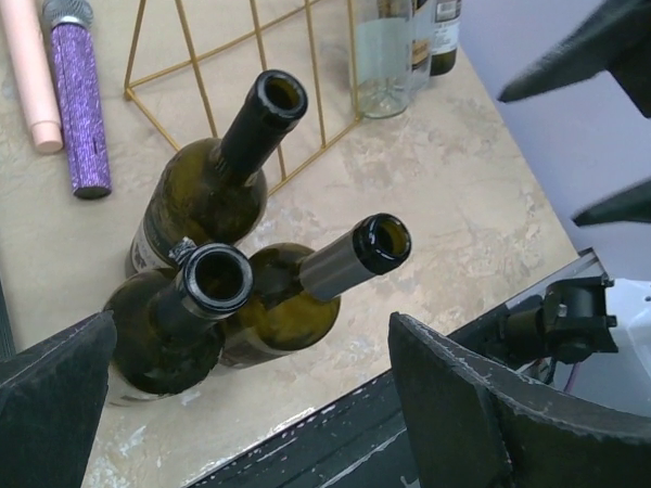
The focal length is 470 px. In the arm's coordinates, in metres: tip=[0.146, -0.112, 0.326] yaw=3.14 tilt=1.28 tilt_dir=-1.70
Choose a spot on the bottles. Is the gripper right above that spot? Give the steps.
Bottles: pixel (171, 326)
Going straight down, the gripper lands at: (168, 370)
Gap right in the image ≈ -0.009 m
Gap up in the image ≈ 0.014 m
Image right, in the arm's axes = (cos(yaw), sin(yaw)) = (cos(3.14), sin(3.14)) = (-1.000, 0.002)
Image up, in the arm's axes = (-sin(yaw), cos(yaw)) = (-0.002, -1.000)
Move = gap right * image right + gap up * image up = -0.009 * (-1.000, 0.002) + 0.014 * (-0.002, -1.000) = (0.009, -0.014) m
New position = tip + move = (0.146, -0.112) + (0.009, -0.014) = (0.155, -0.126) m
Length of the move = sqrt(0.009^2 + (-0.014)^2) = 0.017 m
Lined up (within 0.02 m)? 0.017 < 0.02, so yes
